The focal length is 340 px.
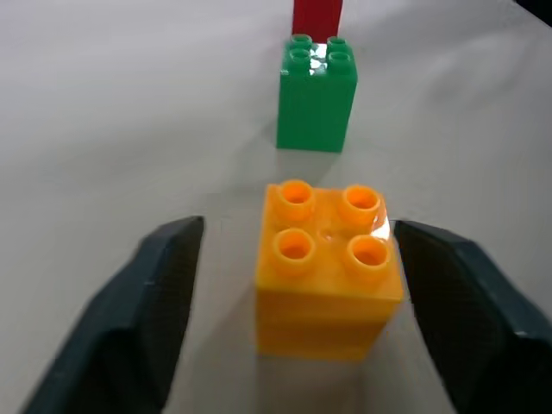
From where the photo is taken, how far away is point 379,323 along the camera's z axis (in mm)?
80

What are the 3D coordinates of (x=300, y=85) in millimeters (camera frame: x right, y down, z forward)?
(10, -51, 140)

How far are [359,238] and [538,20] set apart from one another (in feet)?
1.031

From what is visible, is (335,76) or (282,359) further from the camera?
(335,76)

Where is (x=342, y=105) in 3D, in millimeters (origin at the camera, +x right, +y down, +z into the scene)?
(28, -44, 144)

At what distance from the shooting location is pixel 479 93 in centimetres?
19.1

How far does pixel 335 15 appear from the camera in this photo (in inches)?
8.64

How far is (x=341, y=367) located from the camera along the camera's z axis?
0.095m

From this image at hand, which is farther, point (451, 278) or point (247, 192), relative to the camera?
point (247, 192)

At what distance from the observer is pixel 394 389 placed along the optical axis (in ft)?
0.294

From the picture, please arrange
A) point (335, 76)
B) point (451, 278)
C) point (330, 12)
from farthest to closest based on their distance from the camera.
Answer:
point (330, 12), point (335, 76), point (451, 278)

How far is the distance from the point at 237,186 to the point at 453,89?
0.467ft

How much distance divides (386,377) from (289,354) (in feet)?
0.089

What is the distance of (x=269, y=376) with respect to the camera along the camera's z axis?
9.3 centimetres

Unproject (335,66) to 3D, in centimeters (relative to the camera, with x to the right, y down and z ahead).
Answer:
(2.4, -5.7, 13.6)

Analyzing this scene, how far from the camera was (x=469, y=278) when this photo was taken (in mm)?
69

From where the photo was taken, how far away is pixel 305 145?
159mm

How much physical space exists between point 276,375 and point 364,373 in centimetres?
2.4

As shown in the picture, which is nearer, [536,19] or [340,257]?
[340,257]

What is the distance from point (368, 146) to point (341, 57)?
42 millimetres

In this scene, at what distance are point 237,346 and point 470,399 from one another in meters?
0.058

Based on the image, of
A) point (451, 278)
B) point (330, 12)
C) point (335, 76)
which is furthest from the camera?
point (330, 12)

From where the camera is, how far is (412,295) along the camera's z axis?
0.093m
